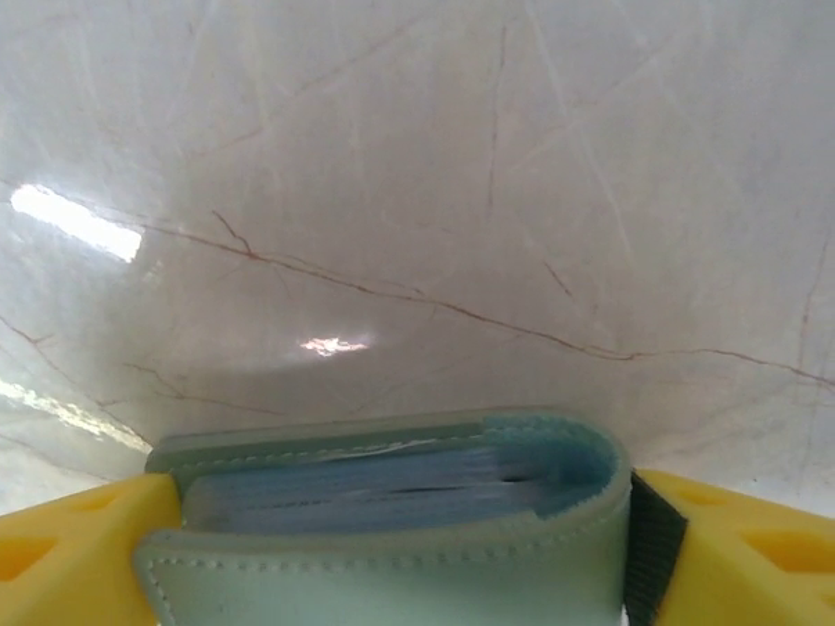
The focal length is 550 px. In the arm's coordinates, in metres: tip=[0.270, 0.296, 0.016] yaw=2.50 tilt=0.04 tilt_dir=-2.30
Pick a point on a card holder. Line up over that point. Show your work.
Card holder: at (392, 557)
Where the gripper would land: (394, 500)
Offset right in the image ~ -0.001 m
Offset up in the image ~ 0.011 m, ignoring height (the point only appears below the landing spot because of the viewpoint)
Image right, in the arm's axes = (cos(yaw), sin(yaw)) = (cos(2.50), sin(2.50)) = (-0.801, 0.598)
Image up, in the arm's axes = (-sin(yaw), cos(yaw)) = (-0.598, -0.801)
Move = offset right * image right + offset up * image up = -0.001 * (-0.801, 0.598) + 0.011 * (-0.598, -0.801) = (-0.006, -0.009) m
Target = tip + move = (0.270, 0.296) + (-0.006, -0.009) = (0.264, 0.287) m
Distance to move = sqrt((-0.006)**2 + (-0.009)**2) = 0.011 m
Already lined up (within 0.02 m)? 0.011 < 0.02, so yes
